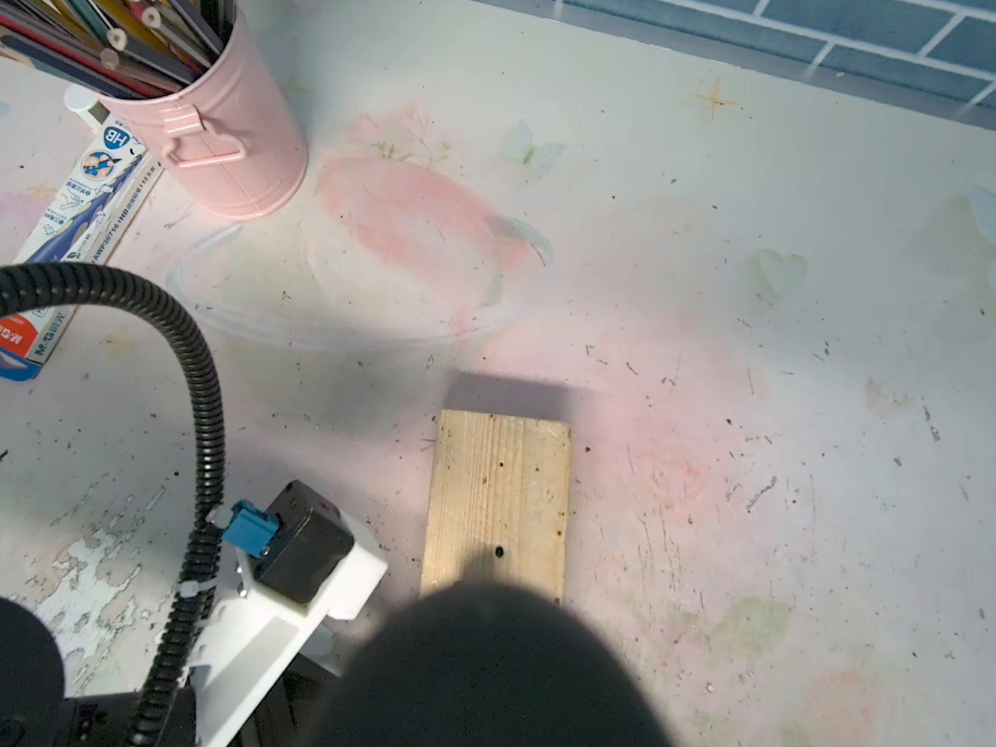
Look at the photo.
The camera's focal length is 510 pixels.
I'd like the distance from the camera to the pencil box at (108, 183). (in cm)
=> 37.0
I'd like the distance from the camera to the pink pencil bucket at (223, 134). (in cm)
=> 29.2
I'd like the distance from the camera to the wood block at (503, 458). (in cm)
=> 29.6
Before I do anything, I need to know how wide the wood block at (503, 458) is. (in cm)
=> 7.9
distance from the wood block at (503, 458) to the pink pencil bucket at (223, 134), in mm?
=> 239
